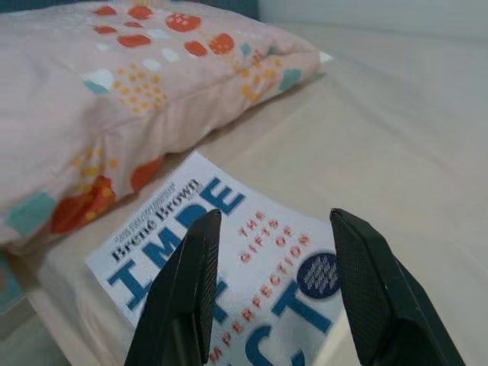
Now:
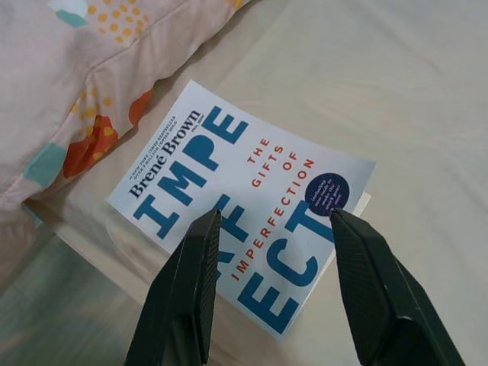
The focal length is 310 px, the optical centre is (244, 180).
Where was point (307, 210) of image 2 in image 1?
[298, 291]
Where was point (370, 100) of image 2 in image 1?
[376, 190]
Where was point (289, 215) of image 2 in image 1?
[277, 296]
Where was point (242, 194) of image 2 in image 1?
[229, 269]
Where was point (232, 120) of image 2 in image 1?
[230, 191]
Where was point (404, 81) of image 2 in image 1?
[411, 176]
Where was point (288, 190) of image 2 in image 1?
[279, 267]
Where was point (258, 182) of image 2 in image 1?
[248, 257]
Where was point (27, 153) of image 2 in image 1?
[15, 197]
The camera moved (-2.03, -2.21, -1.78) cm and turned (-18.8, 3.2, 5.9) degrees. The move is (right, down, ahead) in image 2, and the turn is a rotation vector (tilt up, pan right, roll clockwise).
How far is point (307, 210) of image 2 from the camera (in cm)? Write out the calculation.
Same point in image 1: (298, 291)
Lens distortion: small
With the camera's turn undone = (298, 291) rotated by (18.8, -3.2, -5.9) degrees = (283, 180)
Shift in y = 180 - 210 = -30 px
Pixels from centre = 180 - 180 = 0 px
Depth = (focal length * move down - pixels from centre * move ahead) / shift = (310 * (-2.21) - 0 * (-1.78)) / (-30) = (-685.1 - 0) / (-30) = -685.1 / (-30) = 22.8 cm
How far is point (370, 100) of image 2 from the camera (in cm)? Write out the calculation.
Same point in image 1: (376, 190)
Lens distortion: small
With the camera's turn undone = (376, 190) rotated by (18.8, -3.2, -5.9) degrees = (357, 73)
Shift in y = 73 - 100 = -27 px
Pixels from centre = 73 - 180 = -107 px
Depth = (focal length * move down - pixels from centre * move ahead) / shift = (310 * (-2.21) - (-107) * (-1.78)) / (-27) = (-685.1 - 190.46) / (-27) = -875.56 / (-27) = 32.4 cm
